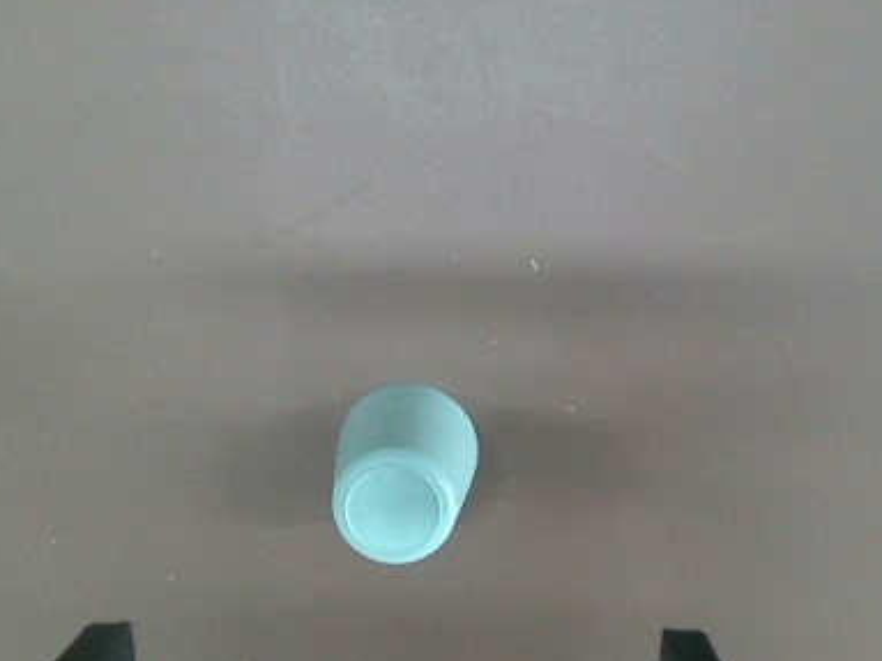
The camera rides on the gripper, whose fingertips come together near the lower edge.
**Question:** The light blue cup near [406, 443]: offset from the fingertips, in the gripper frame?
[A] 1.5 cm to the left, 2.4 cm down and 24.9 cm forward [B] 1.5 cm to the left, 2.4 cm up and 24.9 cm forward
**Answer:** A

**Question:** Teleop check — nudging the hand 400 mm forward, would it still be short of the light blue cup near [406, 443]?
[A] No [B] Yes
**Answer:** A

